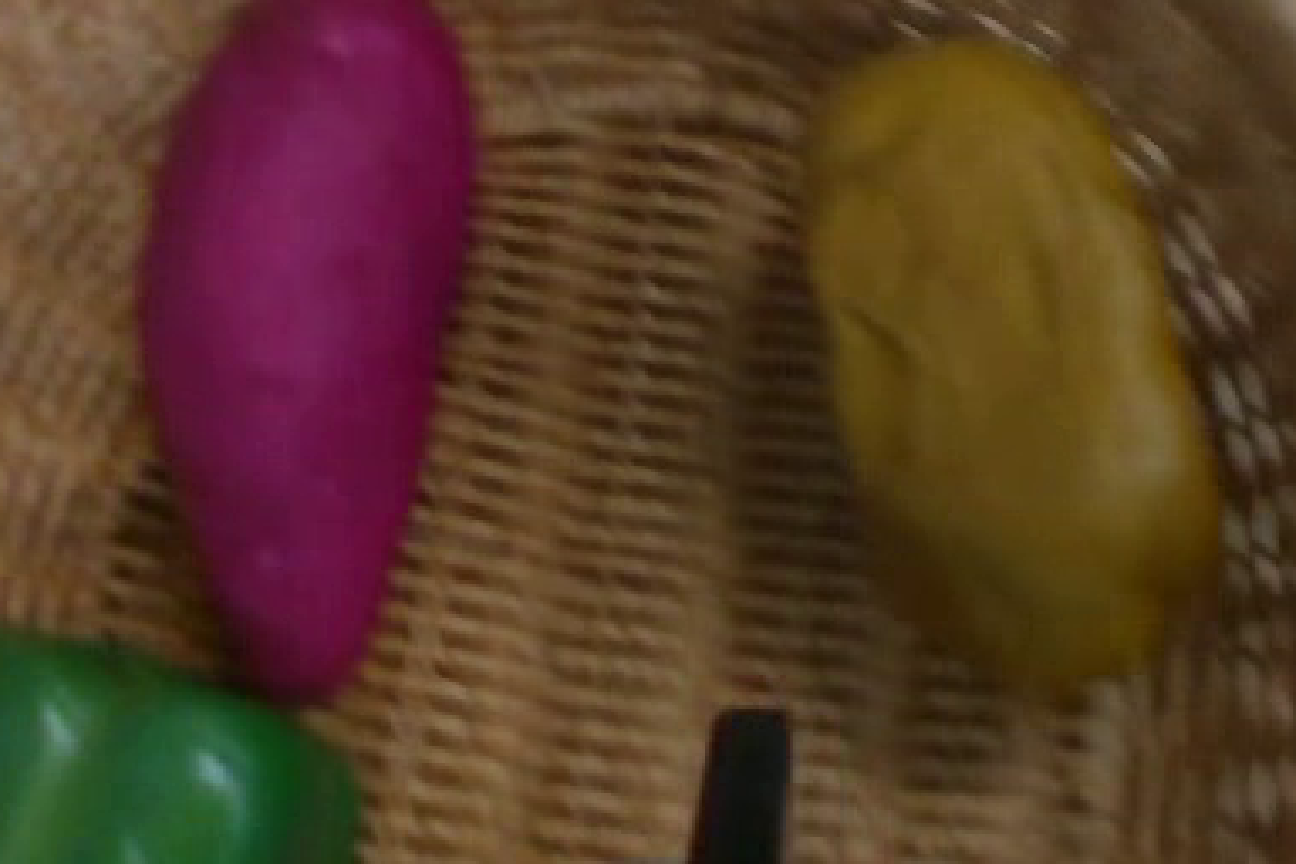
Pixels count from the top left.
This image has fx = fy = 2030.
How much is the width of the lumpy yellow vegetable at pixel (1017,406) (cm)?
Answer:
Around 4 cm
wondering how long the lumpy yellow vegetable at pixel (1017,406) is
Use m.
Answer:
Around 0.09 m
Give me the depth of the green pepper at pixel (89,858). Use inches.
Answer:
Around 10 in
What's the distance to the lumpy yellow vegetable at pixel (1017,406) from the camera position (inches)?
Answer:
Around 10 in
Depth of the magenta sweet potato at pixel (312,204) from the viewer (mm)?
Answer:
Around 297 mm
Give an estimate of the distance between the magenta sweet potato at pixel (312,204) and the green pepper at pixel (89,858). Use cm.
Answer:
Around 10 cm
